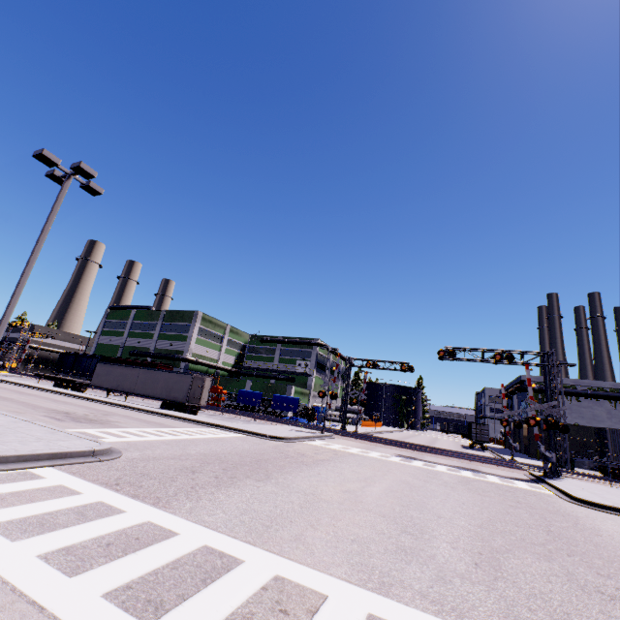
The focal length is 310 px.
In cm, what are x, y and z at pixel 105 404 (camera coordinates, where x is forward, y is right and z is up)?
(2684, -1774, -818)

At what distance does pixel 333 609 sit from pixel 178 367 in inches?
2060

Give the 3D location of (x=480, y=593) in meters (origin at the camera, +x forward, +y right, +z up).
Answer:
(5.07, 2.80, -4.64)

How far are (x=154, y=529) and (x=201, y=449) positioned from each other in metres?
8.65

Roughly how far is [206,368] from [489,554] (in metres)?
54.0

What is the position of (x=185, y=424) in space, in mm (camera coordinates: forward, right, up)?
(21516, -8640, -7968)

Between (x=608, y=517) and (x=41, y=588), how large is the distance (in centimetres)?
1814

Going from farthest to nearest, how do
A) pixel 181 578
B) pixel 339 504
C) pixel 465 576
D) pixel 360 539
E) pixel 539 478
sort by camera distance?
pixel 539 478, pixel 339 504, pixel 360 539, pixel 465 576, pixel 181 578

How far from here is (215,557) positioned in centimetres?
493

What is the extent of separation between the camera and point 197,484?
8500 mm

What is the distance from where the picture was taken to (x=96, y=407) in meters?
23.9

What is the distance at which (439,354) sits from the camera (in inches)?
1041

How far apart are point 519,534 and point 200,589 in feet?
28.9

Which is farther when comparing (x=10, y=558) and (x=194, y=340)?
(x=194, y=340)

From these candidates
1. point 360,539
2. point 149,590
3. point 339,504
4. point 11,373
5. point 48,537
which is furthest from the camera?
point 11,373

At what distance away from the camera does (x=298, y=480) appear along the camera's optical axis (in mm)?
10648

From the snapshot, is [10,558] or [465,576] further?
[465,576]

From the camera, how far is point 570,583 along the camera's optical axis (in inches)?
234

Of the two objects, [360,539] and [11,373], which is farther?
[11,373]

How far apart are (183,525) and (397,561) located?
160 inches

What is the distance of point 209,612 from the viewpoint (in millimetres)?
3684

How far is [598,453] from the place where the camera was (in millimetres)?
27156

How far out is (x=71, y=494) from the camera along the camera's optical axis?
21.4 feet
